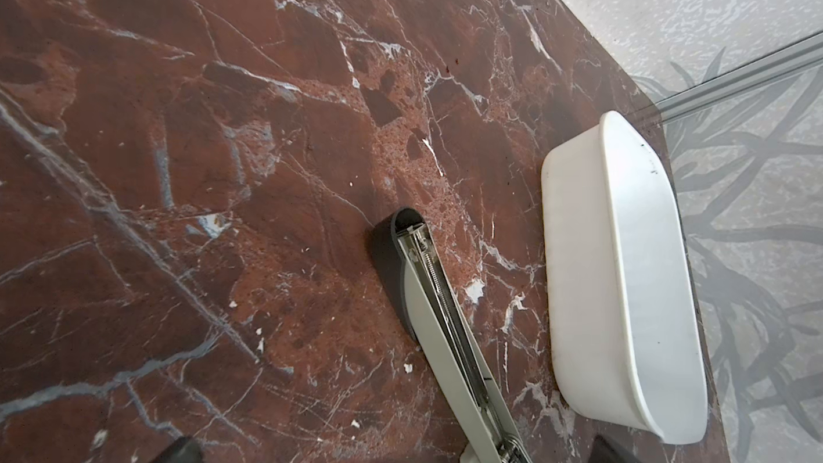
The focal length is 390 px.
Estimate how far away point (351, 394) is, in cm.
19.3
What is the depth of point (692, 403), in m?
0.341
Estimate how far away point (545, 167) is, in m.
0.360
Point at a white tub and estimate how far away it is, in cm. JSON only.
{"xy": [626, 349], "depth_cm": 25.8}
